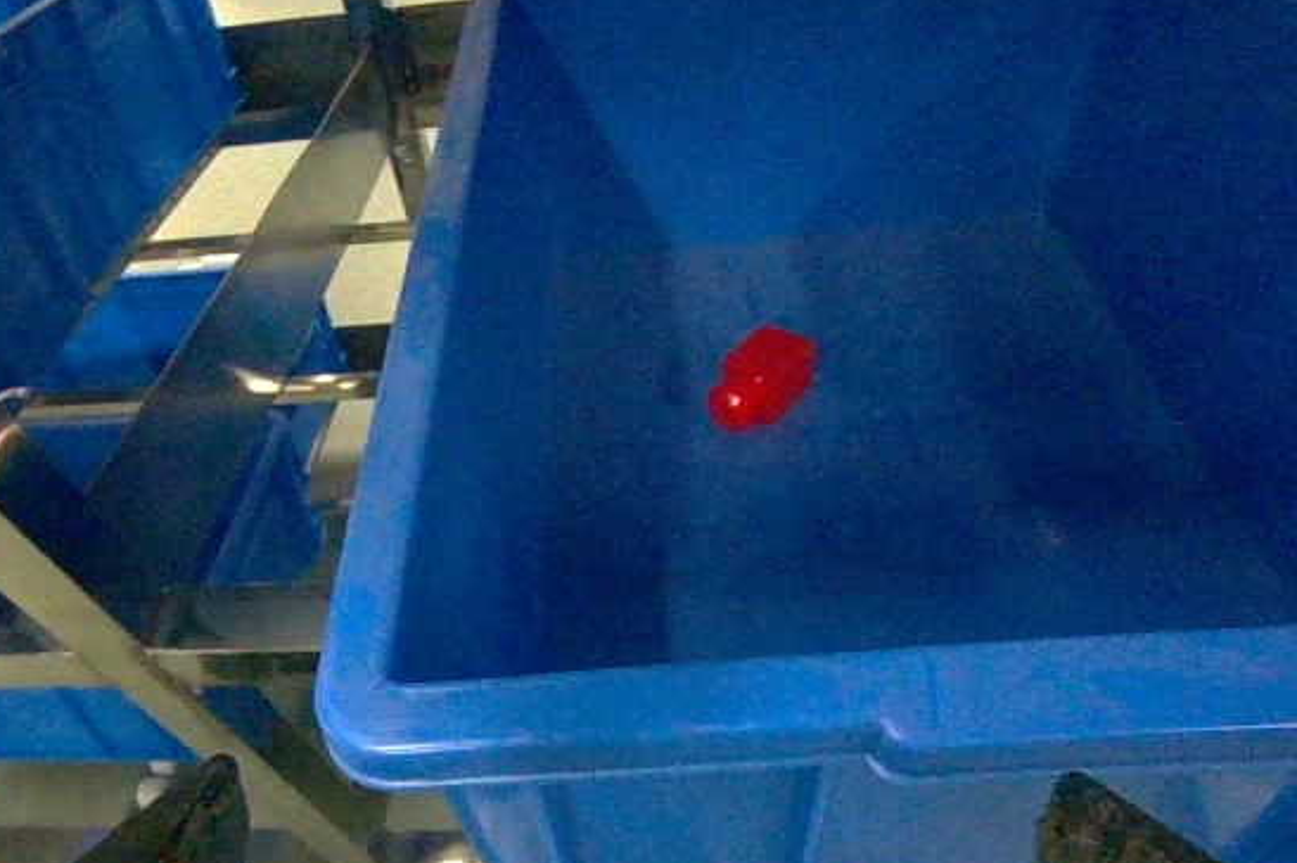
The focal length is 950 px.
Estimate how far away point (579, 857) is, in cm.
26.8
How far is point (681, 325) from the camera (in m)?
0.568
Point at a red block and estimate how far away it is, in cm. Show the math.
Position in the image: (757, 375)
Opposite edges: (718, 424), (805, 337)
Span in pixels = sqrt((805 - 718)^2 + (424 - 337)^2) = 123 px
True span: about 6.6 cm
Depth = focal length * true span / span in pixels = 950 * 6.6 / 123 = 51.0 cm
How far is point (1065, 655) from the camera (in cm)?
19.1
